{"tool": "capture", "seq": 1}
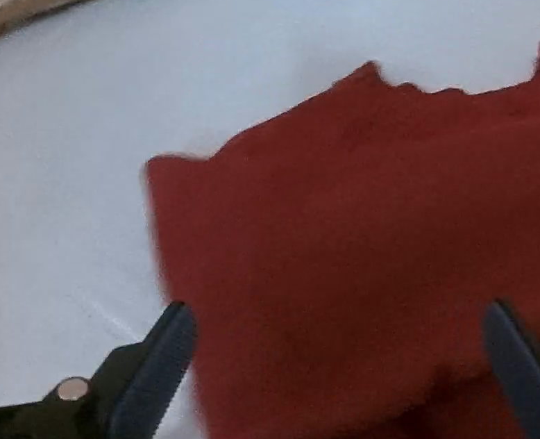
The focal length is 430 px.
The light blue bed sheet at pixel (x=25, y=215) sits 27.7 centimetres from the camera.
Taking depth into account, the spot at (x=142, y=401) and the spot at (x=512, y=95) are 26.5 centimetres apart.
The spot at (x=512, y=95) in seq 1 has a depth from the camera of 23.5 centimetres.
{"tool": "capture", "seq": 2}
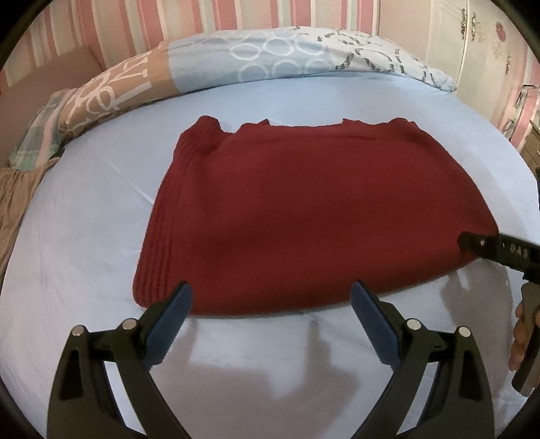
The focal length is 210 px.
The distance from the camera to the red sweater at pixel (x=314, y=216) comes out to 19.0 centimetres.
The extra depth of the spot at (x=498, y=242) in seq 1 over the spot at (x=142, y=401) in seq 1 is 8.7 centimetres.
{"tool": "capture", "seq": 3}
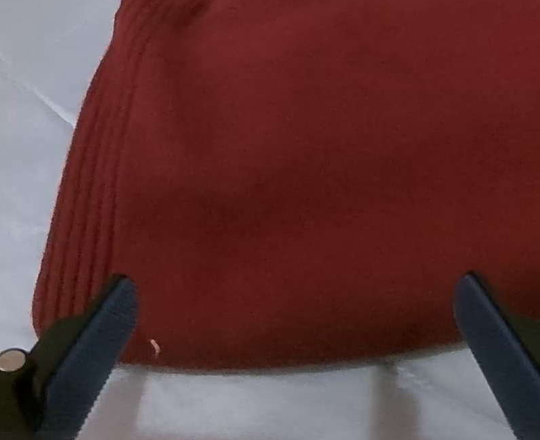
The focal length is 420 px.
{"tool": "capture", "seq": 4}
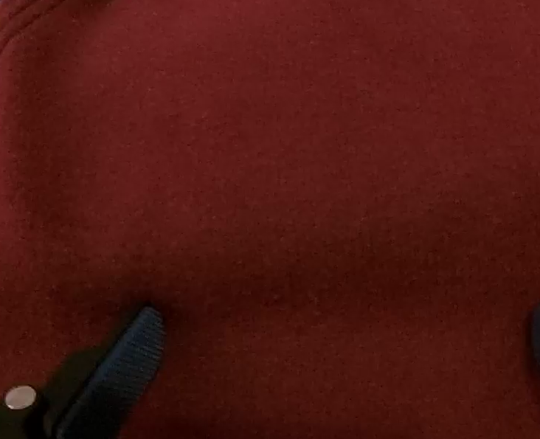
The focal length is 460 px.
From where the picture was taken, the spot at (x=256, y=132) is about 12.3 centimetres away.
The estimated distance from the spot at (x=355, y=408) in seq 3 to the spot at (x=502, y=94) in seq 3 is 16.4 centimetres.
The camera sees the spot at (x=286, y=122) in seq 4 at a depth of 12.2 centimetres.
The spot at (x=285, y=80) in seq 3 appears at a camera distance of 19.7 centimetres.
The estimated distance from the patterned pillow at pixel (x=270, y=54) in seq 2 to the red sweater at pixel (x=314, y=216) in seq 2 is 56.5 centimetres.
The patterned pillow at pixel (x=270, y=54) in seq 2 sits 46.9 centimetres from the camera.
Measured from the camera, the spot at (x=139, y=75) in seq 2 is 43.3 centimetres away.
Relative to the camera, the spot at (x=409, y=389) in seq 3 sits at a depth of 15.4 centimetres.
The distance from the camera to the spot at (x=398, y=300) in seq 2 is 15.5 centimetres.
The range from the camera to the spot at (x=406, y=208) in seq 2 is 18.8 centimetres.
